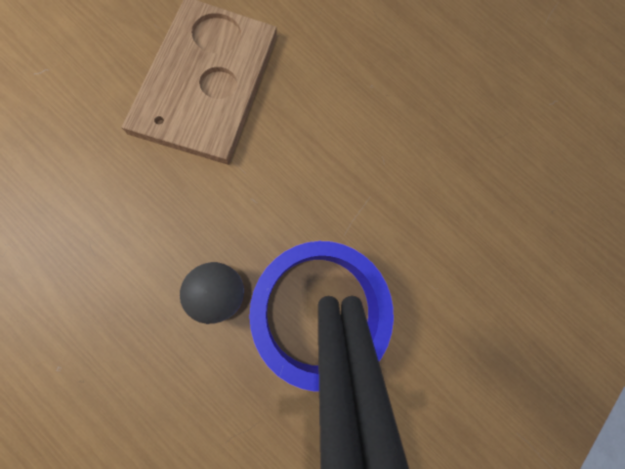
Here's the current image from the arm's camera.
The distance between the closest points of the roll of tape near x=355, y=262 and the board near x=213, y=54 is 8.5 centimetres.
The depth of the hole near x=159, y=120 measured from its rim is 0.5 centimetres.
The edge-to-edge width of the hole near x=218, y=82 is 3.0 centimetres.
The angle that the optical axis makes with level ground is 76°.
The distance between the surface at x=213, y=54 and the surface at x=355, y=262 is 20.5 centimetres.
